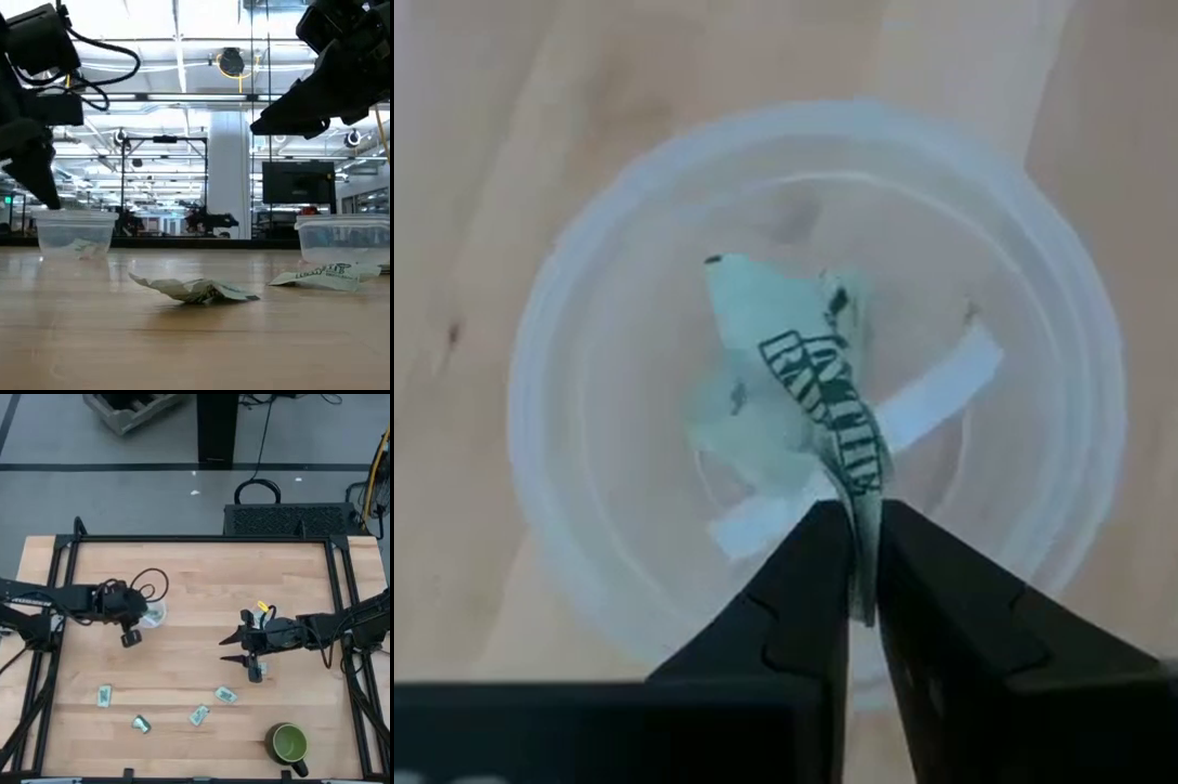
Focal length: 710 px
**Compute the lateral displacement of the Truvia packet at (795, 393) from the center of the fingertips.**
Probably 0.9 centimetres left.

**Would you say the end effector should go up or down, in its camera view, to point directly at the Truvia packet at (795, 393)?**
Camera frame says up.

